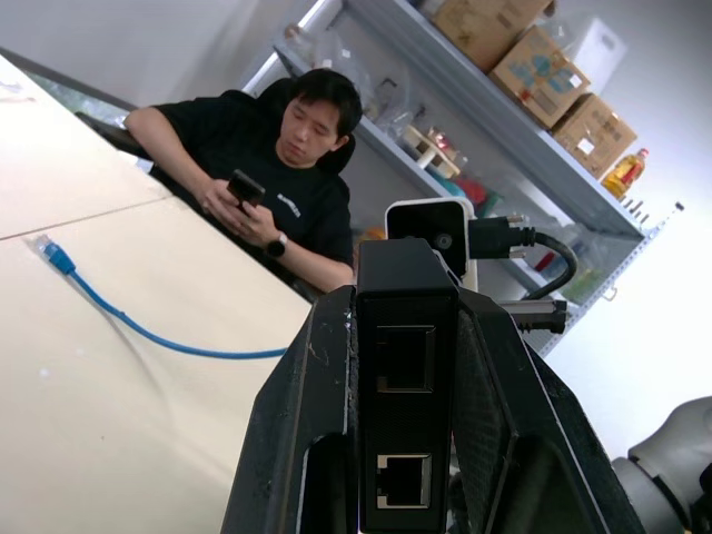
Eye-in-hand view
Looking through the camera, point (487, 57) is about 133.8 centimetres away.
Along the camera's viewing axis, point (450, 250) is 20.4 centimetres out.
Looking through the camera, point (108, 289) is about 36.6 centimetres away.
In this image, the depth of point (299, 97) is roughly 102.2 centimetres.
